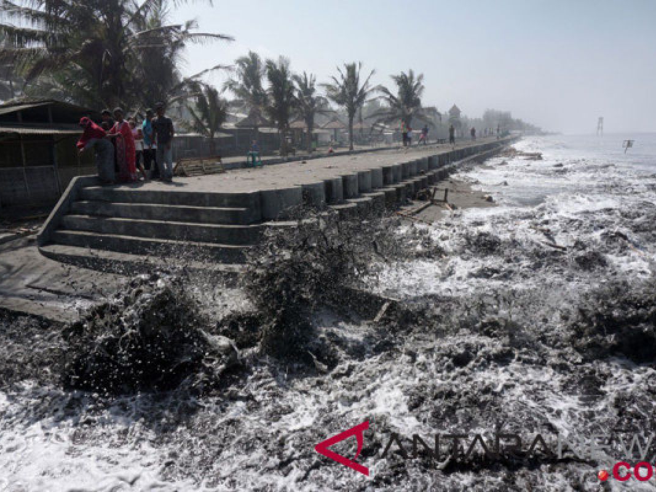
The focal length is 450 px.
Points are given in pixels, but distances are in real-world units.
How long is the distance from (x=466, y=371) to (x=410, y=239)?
4371 millimetres

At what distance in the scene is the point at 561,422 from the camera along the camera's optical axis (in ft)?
12.1

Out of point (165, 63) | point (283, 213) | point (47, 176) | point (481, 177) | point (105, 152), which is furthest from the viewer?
point (481, 177)

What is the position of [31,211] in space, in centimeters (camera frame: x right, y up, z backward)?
(-764, 88, -1154)

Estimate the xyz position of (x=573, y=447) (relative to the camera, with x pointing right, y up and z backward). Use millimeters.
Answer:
(1828, -1500, -3378)

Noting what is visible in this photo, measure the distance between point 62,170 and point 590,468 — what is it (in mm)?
14162

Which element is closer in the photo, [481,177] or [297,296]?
[297,296]

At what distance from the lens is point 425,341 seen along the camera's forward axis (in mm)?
5031

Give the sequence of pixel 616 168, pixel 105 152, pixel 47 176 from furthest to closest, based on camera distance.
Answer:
1. pixel 616 168
2. pixel 47 176
3. pixel 105 152

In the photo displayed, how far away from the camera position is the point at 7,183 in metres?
11.8

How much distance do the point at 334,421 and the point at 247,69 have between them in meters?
46.0

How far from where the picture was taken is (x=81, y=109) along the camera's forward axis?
1305cm

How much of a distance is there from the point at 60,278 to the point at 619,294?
7.38 meters

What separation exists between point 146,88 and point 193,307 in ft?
52.9

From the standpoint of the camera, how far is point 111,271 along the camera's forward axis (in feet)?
22.4

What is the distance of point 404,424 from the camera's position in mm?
3745

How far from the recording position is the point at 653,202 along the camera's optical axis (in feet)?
52.0

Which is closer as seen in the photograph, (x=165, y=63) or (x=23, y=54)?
(x=23, y=54)

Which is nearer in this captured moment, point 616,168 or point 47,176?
point 47,176

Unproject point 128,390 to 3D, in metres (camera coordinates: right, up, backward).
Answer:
(-1.90, -1.38, -4.29)

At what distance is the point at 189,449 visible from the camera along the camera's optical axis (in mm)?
3507

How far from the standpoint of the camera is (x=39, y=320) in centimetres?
530

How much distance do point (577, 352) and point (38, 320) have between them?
604cm
